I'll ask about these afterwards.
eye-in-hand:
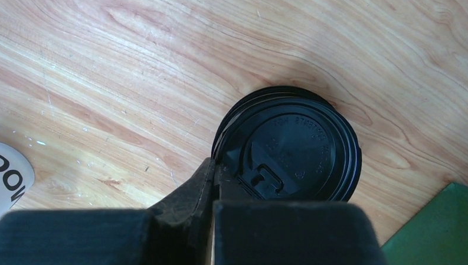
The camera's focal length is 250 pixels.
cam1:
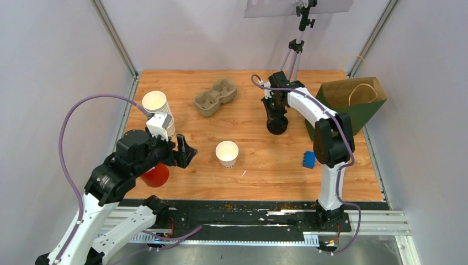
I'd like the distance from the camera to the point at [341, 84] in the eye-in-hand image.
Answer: around 17.8 cm
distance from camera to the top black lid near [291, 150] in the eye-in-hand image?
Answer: around 17.1 cm
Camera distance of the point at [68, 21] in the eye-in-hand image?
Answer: around 17.8 cm
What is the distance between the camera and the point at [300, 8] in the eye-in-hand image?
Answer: around 15.9 cm
